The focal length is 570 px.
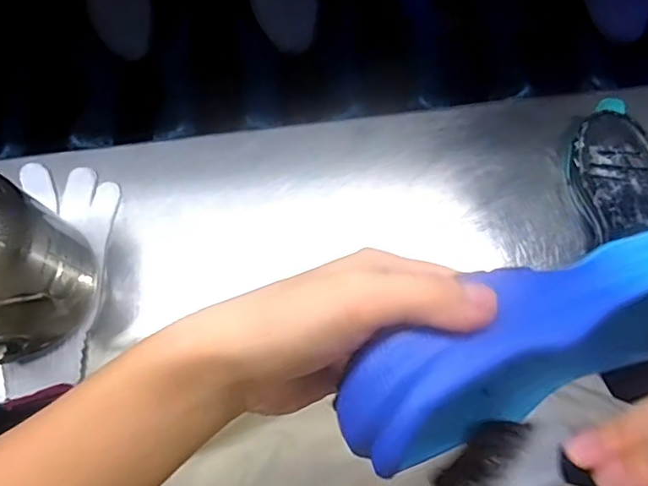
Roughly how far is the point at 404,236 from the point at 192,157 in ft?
0.720

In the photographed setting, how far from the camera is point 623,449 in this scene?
21.0 cm

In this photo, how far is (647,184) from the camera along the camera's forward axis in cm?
52.6

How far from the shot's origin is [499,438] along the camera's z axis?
25.6 cm

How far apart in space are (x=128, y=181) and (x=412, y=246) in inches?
11.04

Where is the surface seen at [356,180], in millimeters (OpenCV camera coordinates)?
(31, -61, 546)

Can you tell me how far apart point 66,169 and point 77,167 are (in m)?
0.014

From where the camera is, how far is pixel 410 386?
206 mm

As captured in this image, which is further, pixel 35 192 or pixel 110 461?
pixel 35 192

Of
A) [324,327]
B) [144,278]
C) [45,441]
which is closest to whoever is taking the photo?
[324,327]

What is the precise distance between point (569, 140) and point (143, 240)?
1.373 feet

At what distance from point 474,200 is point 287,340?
37.1 cm

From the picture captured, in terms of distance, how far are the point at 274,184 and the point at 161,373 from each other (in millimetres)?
341

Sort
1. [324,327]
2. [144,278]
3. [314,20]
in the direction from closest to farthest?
1. [324,327]
2. [144,278]
3. [314,20]

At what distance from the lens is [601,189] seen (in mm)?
524

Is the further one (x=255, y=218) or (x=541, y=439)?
(x=255, y=218)

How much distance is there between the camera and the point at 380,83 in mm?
621

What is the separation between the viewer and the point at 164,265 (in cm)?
53.1

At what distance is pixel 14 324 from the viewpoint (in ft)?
1.562

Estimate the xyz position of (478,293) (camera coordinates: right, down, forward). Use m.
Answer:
(0.056, 0.018, 0.211)

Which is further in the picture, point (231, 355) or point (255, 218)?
point (255, 218)

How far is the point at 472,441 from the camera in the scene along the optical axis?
0.260m

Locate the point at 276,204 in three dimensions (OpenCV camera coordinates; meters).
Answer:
(-0.046, -0.038, 0.545)
